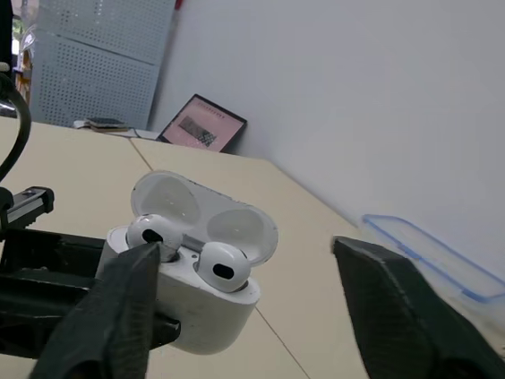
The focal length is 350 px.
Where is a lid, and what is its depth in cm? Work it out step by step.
Position in the image: (209, 217)
Endpoints: (133, 190), (274, 249)
Size in pixels = √((274 - 133)² + (249 - 190)²) = 153 px
Real size ≈ 5.7 cm
Distance from the camera = focal length × real size / size in pixels = 350 × 5.7 / 153 = 13.0 cm
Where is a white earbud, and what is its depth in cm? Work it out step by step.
Position in the image: (233, 269)
Endpoints: (200, 255), (247, 278)
Size in pixels = √((247 - 200)² + (278 - 255)²) = 52 px
Real size ≈ 1.8 cm
Distance from the camera = focal length × real size / size in pixels = 350 × 1.8 / 52 = 12.1 cm
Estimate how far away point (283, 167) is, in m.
0.936
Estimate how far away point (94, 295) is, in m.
0.071
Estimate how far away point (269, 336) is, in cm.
36.3
